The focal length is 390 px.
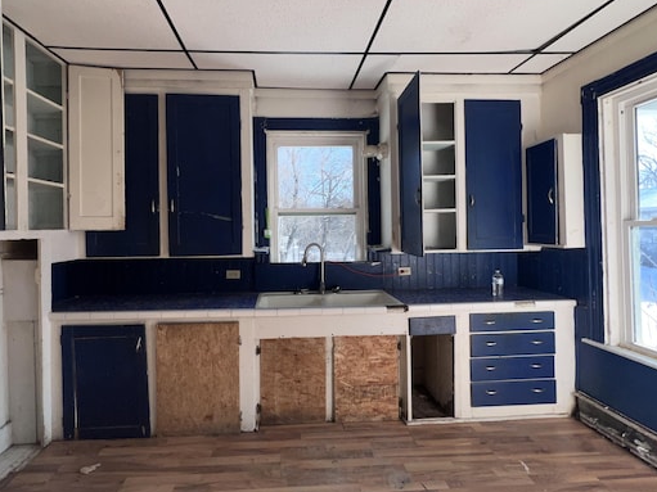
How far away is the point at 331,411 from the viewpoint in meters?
2.70

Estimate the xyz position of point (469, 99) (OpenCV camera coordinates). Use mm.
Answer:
(1051, -1104, 2959)

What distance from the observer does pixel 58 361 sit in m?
2.40

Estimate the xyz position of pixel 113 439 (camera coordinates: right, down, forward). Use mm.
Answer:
(-1388, 1248, 2446)

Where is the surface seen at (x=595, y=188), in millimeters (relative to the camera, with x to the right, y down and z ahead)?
(1724, -380, 2641)

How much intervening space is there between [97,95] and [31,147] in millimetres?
585

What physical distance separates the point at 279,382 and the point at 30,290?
171cm

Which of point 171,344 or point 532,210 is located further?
point 532,210

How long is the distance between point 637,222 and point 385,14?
1954mm

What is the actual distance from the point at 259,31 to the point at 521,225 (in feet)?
7.55

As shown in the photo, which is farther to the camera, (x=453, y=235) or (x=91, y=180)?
(x=453, y=235)

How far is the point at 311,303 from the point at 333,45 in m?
1.86

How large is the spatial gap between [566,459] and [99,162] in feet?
11.4

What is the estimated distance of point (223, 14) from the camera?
1955mm

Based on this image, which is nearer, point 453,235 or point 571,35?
point 571,35

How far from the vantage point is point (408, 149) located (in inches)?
103

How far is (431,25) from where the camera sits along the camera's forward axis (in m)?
2.18

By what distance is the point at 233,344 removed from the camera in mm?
2532

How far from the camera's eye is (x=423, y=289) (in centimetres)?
327

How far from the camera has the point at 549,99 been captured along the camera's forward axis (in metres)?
2.99

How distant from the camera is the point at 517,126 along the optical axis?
301 centimetres
